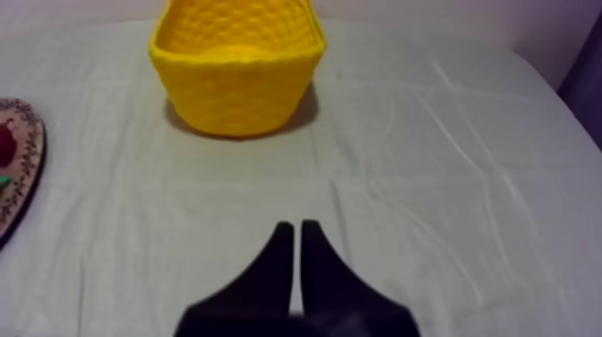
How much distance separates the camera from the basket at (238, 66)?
29 centimeters.
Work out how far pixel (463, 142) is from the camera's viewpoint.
43 centimeters.
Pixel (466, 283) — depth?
30 centimeters.
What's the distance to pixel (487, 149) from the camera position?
43 centimeters.
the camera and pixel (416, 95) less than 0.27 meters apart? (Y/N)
N.
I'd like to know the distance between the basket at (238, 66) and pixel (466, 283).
29 centimeters.
